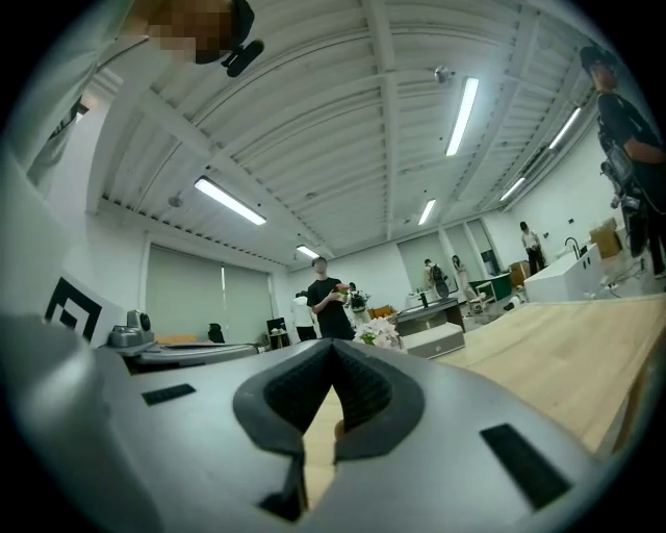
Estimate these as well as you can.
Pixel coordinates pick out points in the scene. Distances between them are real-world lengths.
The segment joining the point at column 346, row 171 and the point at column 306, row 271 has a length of 362.4 centimetres.
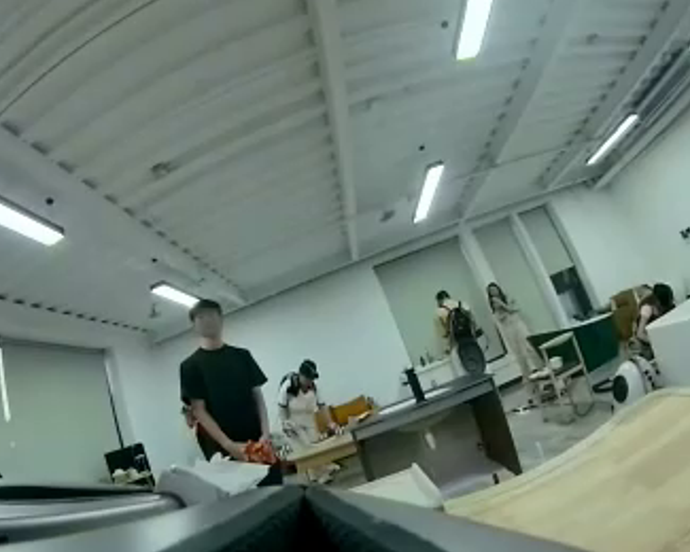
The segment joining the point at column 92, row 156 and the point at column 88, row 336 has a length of 292.8 centimetres.
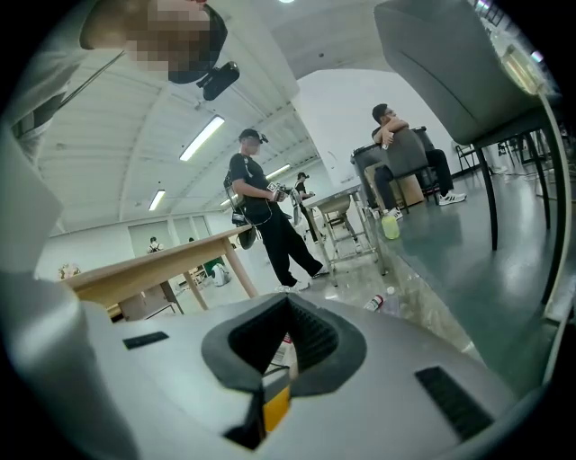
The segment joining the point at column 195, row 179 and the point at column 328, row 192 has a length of 398.6 centimetres.
